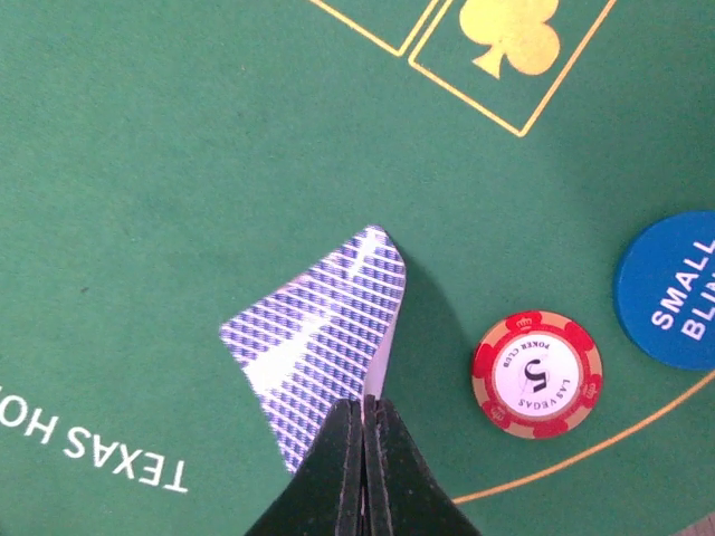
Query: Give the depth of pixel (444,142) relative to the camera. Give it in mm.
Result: 136mm
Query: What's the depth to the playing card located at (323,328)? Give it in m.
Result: 0.133m
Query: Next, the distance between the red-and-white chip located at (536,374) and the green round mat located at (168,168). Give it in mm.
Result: 133mm
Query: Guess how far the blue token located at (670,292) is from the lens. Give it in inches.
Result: 5.1in
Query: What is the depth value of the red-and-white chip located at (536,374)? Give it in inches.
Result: 5.2in
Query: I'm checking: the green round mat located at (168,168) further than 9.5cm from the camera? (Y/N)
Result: Y
